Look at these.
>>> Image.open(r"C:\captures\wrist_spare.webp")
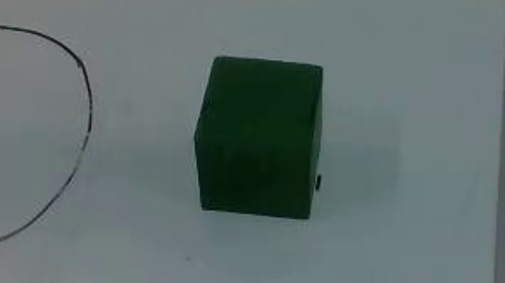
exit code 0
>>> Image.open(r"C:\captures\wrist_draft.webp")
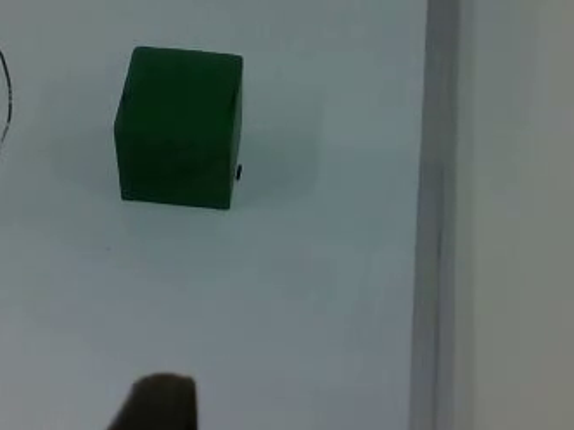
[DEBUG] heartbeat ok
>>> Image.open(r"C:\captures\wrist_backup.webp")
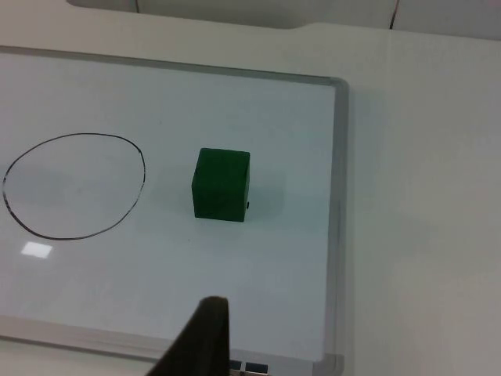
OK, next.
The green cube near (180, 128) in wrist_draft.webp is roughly 5.1 centimetres across.
